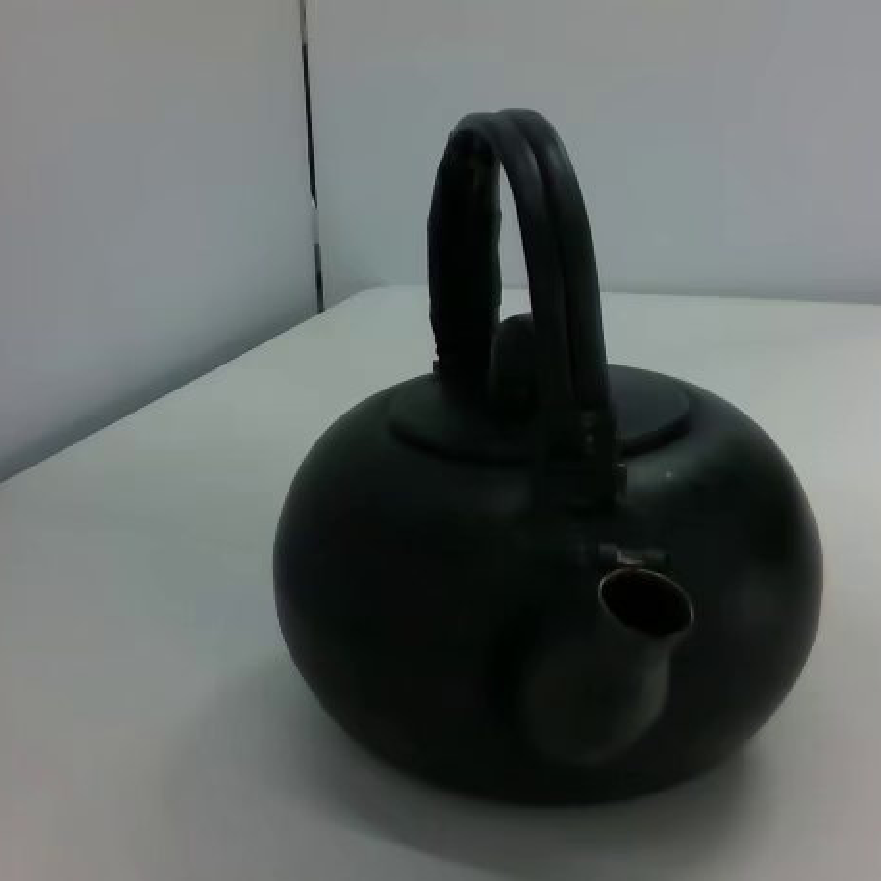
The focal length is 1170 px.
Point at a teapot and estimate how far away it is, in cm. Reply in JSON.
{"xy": [551, 616], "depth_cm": 23.1}
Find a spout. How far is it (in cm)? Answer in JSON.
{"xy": [626, 645], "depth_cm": 19.9}
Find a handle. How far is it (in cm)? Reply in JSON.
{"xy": [568, 281], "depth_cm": 23.2}
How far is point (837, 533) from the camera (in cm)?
40.5
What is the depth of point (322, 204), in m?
0.79
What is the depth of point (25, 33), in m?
0.53
